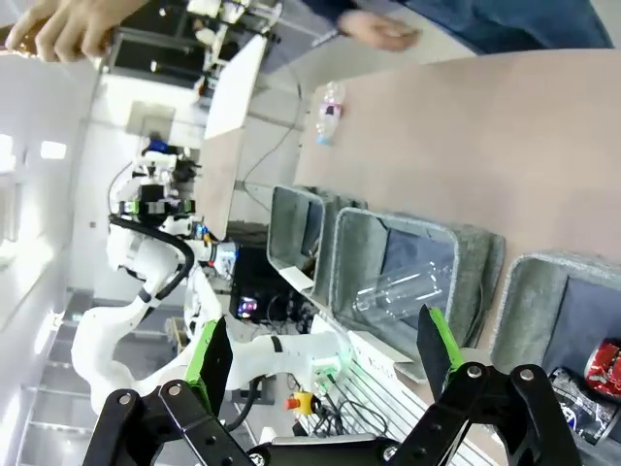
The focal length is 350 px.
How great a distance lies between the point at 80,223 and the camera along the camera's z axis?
14.049ft

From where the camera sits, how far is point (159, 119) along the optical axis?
4514 millimetres

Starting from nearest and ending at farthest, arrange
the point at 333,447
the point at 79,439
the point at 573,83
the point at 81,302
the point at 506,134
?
the point at 333,447
the point at 573,83
the point at 506,134
the point at 79,439
the point at 81,302

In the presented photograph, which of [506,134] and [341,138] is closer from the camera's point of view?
[506,134]

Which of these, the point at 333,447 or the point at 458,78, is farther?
the point at 458,78

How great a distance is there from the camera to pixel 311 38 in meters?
3.12

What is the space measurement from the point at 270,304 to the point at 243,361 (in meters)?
1.70

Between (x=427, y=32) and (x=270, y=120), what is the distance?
1.28 metres

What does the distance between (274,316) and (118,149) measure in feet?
11.48

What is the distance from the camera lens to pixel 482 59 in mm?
502

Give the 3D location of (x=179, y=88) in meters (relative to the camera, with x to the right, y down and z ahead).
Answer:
(-1.872, -2.131, 4.502)

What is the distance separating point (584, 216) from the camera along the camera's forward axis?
350 mm

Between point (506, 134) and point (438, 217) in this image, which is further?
point (438, 217)

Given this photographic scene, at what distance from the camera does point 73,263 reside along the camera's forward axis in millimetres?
4311

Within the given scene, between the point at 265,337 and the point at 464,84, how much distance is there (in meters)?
0.79

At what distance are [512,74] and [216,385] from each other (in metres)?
0.57

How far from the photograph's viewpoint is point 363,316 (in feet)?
2.23

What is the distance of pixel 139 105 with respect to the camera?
14.194ft

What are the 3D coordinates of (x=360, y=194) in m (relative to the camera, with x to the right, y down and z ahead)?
(0.111, -0.099, 0.788)

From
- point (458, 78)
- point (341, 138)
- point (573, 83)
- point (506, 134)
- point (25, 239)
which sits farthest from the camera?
point (25, 239)

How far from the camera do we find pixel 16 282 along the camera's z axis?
2.38 metres

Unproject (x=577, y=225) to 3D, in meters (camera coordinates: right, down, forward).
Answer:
(0.337, -0.017, 0.358)
